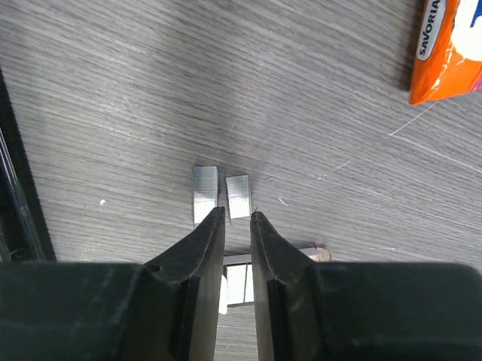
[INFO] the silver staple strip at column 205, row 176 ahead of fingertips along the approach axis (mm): 16
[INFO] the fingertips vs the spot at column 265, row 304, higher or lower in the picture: higher
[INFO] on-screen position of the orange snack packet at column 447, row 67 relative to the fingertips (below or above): above
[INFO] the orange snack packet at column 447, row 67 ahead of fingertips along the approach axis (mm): 29
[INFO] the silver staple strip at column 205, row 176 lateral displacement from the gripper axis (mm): left: 16
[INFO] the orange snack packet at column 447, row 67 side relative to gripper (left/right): right
